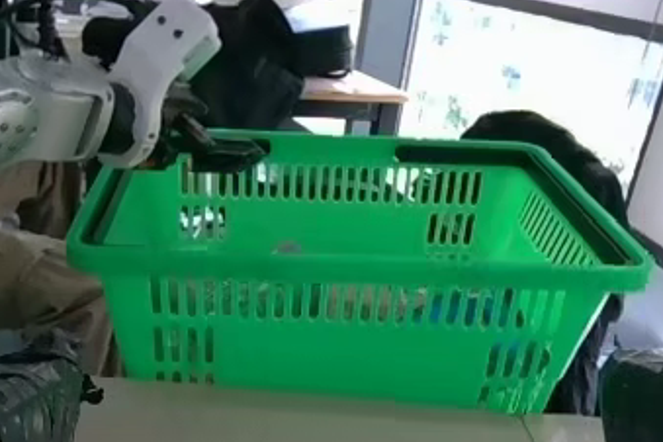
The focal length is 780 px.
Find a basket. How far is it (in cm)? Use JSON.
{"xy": [415, 237], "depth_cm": 80.6}
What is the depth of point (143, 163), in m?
0.537
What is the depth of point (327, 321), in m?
0.576
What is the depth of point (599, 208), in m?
0.636
